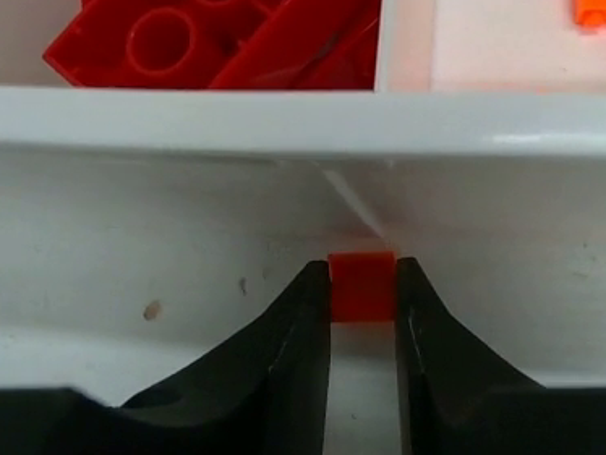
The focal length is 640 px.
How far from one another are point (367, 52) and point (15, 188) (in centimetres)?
7.0

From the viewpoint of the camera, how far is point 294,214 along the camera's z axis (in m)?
0.127

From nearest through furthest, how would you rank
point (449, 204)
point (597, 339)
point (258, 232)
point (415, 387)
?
point (415, 387)
point (449, 204)
point (597, 339)
point (258, 232)

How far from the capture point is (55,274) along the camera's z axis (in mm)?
178

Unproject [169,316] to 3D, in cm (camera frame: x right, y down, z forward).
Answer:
(-3.3, 2.2, 16.7)

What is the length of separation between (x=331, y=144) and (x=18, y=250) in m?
0.142

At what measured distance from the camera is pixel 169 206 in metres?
0.130

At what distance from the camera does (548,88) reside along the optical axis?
0.147 metres

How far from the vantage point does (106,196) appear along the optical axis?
0.125 m

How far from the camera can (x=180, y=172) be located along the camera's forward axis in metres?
0.091

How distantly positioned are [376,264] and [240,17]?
64 millimetres

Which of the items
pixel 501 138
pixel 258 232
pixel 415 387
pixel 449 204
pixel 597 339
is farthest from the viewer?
pixel 258 232

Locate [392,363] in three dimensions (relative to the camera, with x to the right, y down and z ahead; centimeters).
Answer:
(2.1, 3.2, 15.0)

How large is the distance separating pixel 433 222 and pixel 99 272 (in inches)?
3.59

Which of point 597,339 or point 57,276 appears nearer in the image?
point 597,339

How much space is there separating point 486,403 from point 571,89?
0.131 meters

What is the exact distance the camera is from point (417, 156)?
6.3 centimetres

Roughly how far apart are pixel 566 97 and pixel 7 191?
0.109m

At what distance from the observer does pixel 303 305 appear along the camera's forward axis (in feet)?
0.378

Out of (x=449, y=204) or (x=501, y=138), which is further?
(x=449, y=204)

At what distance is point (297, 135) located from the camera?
2.56 inches

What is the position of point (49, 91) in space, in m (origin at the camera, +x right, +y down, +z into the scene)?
(-0.028, -0.015, 0.074)

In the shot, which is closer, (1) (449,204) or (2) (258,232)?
(1) (449,204)
